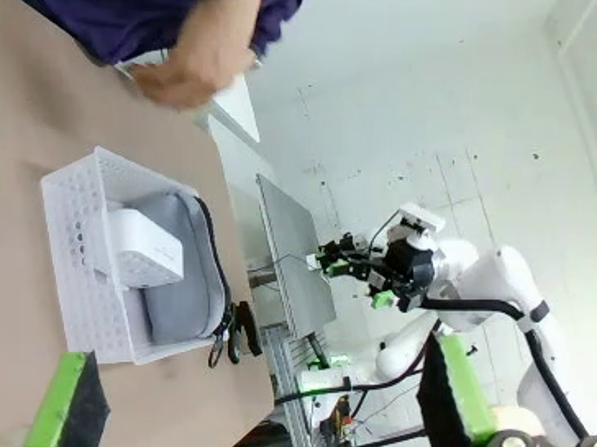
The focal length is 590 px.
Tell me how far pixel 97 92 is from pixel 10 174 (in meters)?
0.261

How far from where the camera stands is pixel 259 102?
377.0cm

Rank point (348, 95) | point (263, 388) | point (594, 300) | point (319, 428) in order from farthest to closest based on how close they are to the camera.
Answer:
point (348, 95)
point (594, 300)
point (319, 428)
point (263, 388)

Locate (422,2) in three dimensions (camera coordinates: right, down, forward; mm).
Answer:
(694, -1175, 3019)

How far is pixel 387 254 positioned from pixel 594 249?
2.886m

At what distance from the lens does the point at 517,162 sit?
3491mm

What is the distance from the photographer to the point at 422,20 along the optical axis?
3193 mm

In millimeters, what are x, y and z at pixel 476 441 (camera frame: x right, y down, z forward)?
(36, 43, 110)

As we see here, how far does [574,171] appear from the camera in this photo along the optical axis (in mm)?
3416

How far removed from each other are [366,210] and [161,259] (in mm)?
3008

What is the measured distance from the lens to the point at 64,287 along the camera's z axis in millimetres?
541

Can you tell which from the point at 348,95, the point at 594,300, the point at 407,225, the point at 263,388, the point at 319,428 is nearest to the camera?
the point at 407,225

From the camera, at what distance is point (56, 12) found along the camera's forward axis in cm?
67.3

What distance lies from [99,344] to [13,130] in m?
0.226

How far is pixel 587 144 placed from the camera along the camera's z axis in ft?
11.139

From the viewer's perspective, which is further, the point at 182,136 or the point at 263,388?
the point at 263,388

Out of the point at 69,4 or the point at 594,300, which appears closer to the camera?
the point at 69,4

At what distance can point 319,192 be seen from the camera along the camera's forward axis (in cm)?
365.2

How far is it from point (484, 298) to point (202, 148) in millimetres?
607

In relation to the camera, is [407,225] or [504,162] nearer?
[407,225]

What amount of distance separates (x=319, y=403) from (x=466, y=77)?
238.2cm

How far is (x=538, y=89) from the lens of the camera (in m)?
3.518

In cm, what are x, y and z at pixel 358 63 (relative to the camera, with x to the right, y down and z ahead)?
(38.2, -97.6, 354.8)
